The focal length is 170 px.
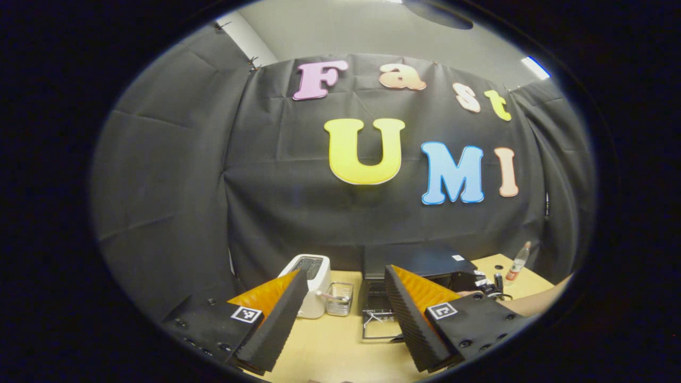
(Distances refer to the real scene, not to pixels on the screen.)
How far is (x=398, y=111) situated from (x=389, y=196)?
46.7cm

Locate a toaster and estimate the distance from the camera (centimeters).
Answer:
(312, 284), 38.3 centimeters

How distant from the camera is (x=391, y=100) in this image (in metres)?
0.695

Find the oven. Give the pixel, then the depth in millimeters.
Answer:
[420, 263], 424 millimeters

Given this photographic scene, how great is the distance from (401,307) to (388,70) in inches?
43.13

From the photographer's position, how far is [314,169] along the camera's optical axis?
718mm

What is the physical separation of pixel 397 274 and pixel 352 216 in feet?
1.936

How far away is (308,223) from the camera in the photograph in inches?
28.74

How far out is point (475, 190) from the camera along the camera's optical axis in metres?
0.657

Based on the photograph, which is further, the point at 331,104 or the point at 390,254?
the point at 331,104

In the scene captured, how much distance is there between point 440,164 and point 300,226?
714mm

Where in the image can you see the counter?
[340, 345]

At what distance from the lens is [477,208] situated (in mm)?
646

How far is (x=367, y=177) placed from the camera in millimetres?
693

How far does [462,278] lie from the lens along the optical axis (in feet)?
1.090

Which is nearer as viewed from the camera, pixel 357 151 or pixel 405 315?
pixel 405 315

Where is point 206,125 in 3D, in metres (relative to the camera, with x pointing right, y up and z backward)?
(-0.609, 0.355, -0.530)

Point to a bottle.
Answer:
[518,261]

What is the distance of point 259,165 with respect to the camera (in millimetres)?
731

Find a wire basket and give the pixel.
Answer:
[339, 298]

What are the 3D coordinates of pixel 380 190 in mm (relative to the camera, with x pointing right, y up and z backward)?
(165, 18, -698)

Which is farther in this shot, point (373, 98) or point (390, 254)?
point (373, 98)
